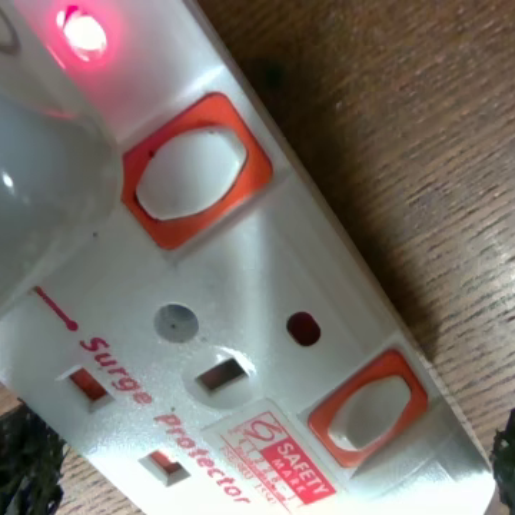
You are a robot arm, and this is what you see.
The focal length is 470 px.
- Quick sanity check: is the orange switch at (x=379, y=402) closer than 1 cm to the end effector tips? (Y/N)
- N
